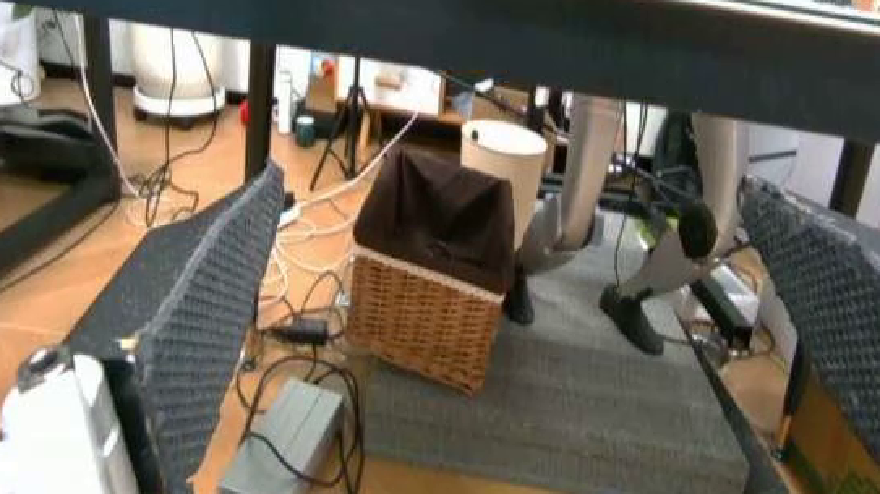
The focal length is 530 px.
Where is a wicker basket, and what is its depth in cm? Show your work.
Location: (423, 319)
Edges: (351, 297), (490, 346)
Size in pixels = sqrt((490 - 351)^2 + (346 - 297)^2) = 147 px
Real size: about 29.0 cm
Distance = focal length * real size / size in pixels = 530 * 29.0 / 147 = 104.6 cm
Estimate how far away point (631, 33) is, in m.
0.253
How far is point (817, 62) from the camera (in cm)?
25.0
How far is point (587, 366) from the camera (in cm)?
119.8
